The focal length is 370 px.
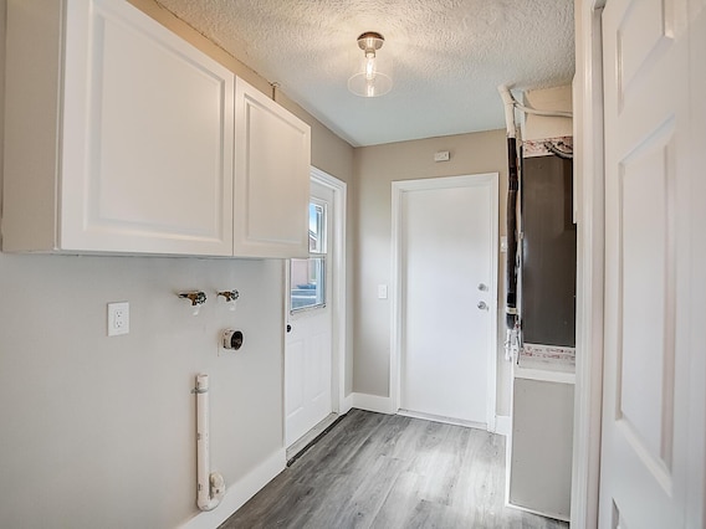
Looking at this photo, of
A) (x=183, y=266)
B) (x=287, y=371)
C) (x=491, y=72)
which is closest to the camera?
(x=183, y=266)

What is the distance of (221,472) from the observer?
1.89 m

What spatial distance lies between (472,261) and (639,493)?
2.41m

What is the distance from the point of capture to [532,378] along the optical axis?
1928 mm

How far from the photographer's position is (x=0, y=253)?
111 centimetres

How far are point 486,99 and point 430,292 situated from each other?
155 centimetres

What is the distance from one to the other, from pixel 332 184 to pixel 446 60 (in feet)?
4.47

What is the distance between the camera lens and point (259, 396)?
2162mm

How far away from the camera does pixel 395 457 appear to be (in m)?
2.54

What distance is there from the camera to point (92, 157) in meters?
1.00

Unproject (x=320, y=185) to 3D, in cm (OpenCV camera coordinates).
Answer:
(-27, -64, 300)

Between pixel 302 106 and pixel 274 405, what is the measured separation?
1994mm

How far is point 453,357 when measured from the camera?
10.2 feet

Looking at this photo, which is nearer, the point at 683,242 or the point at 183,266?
the point at 683,242

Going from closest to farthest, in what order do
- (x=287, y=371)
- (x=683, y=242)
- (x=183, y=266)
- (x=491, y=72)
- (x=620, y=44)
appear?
(x=683, y=242), (x=620, y=44), (x=183, y=266), (x=491, y=72), (x=287, y=371)

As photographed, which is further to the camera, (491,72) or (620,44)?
(491,72)

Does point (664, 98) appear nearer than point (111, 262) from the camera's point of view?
Yes

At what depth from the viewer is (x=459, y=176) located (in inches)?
118

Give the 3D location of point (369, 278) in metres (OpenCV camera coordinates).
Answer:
(0.15, 0.13, 3.33)

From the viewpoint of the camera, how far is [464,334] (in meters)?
3.06

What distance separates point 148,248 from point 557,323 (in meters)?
1.87

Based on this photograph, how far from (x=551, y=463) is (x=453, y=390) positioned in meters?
1.23

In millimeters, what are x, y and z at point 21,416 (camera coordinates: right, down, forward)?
(-1017, 468, 1146)
